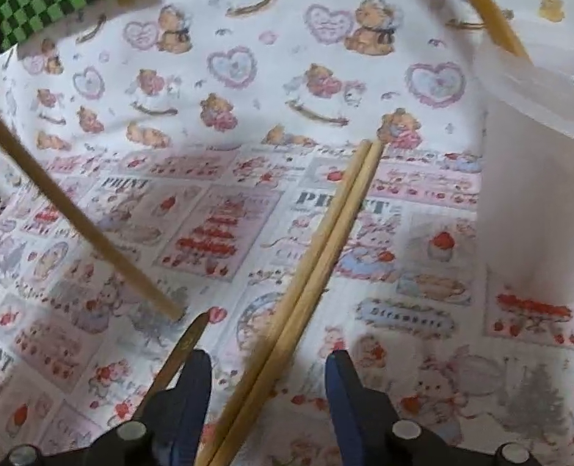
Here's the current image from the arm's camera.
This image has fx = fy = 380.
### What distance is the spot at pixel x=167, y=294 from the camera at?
The spot at pixel x=167, y=294 sits 0.186 metres from the camera.

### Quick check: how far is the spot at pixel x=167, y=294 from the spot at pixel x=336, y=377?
The spot at pixel x=167, y=294 and the spot at pixel x=336, y=377 are 0.115 metres apart.

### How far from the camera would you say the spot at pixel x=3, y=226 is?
The spot at pixel x=3, y=226 appears at a camera distance of 0.285 metres.

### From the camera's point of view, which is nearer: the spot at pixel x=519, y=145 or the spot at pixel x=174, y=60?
The spot at pixel x=519, y=145 and the spot at pixel x=174, y=60 differ in depth, and the closer of them is the spot at pixel x=519, y=145.

